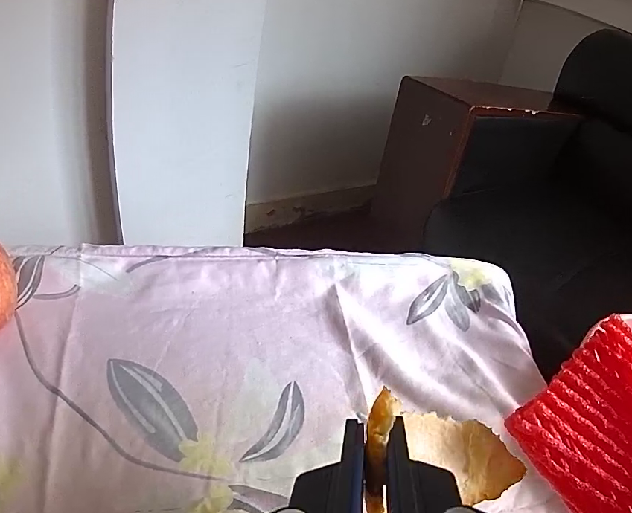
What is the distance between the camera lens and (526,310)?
658 mm

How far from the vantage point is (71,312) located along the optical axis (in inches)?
12.45

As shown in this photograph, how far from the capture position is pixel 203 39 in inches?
28.62

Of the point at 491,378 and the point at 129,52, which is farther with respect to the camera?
the point at 129,52

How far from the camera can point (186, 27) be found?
698 millimetres

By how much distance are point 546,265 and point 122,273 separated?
642mm

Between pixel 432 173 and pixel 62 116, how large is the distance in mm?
725

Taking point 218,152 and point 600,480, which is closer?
point 600,480

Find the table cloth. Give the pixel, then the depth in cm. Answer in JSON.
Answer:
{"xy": [97, 468], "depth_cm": 22.2}

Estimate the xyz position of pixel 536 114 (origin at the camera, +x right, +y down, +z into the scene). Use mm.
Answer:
(453, -315, 863)

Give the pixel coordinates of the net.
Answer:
[610, 445]

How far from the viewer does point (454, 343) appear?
0.34 meters

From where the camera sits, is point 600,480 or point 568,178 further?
point 568,178

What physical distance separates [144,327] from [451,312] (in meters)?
0.24

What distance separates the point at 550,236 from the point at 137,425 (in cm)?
77.5

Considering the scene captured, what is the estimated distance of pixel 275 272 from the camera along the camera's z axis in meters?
0.36

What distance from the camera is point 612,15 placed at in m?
1.03

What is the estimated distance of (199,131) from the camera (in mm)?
831

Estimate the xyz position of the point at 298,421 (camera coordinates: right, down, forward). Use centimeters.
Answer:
(-1.2, 10.1, 27.0)
